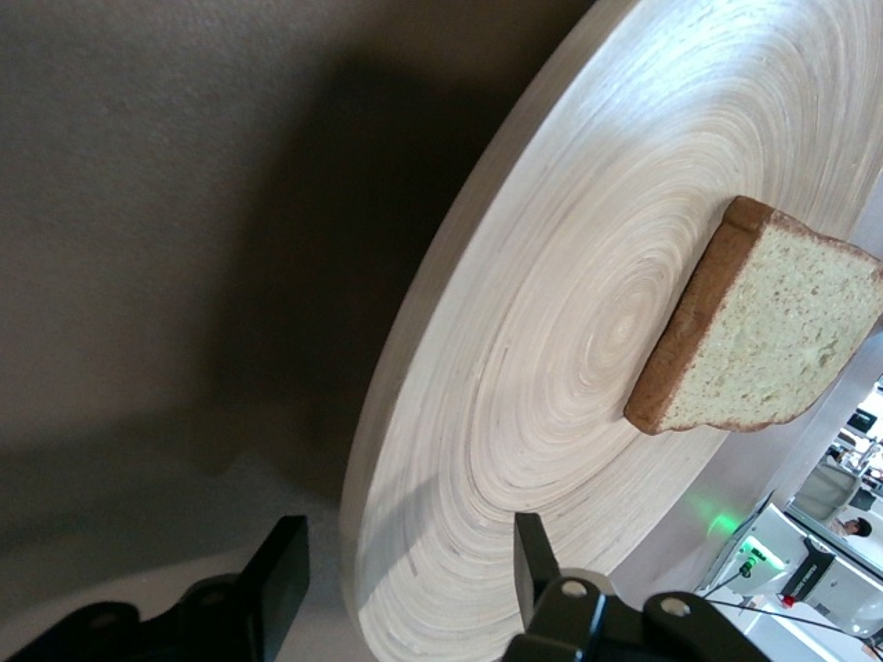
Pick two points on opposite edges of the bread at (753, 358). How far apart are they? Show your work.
Physical span ≈ 10.8 cm
Endpoints: (717, 428), (818, 234)
Apparent span = √((818 − 717)² + (428 − 234)²) = 219 px
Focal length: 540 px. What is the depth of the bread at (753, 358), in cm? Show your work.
Depth = focal length × physical span / apparent span = 540 × 10.8 / 219 = 26.6 cm
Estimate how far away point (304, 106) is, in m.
0.109
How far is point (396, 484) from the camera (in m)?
0.127
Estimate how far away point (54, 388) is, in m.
0.105
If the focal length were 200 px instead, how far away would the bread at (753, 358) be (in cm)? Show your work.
Depth = focal length × physical span / apparent span = 200 × 10.8 / 219 = 9.9 cm
